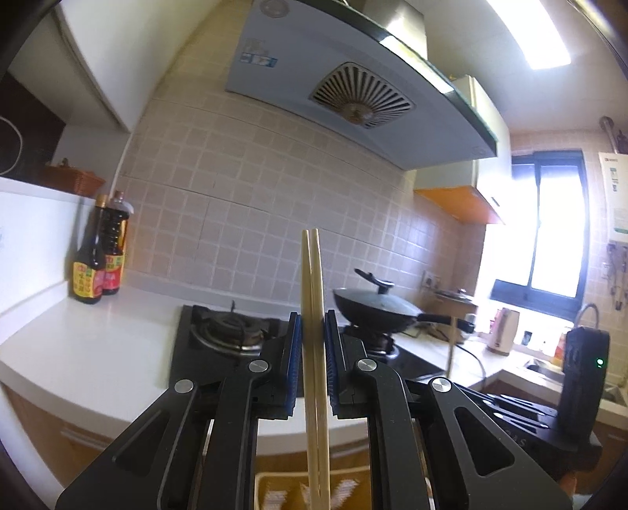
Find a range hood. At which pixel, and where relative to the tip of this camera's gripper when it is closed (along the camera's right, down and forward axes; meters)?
(353,98), offset (0.123, -0.542, 0.497)

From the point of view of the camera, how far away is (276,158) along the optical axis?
31.21 inches

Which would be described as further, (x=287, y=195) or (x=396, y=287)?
(x=396, y=287)

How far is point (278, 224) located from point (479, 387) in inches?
34.53

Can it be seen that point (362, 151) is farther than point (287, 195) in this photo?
Yes

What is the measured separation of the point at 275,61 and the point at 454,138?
2.057ft

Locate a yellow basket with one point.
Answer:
(283,490)

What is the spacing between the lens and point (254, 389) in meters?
0.071

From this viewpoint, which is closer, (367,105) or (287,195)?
(367,105)

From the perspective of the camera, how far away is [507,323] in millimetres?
861

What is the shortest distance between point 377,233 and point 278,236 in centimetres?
44.3

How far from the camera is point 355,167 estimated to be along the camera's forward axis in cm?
93.5

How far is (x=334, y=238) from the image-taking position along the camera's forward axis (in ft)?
3.068

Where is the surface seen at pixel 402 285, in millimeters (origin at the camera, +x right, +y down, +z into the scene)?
(435, 125, 1136)

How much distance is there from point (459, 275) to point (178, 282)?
1458mm

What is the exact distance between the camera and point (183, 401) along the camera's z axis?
0.189 feet

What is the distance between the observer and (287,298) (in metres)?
0.883

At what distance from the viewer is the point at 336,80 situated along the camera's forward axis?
1.915ft

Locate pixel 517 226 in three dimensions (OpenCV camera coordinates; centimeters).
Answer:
(136.1, -22.5, 118.3)
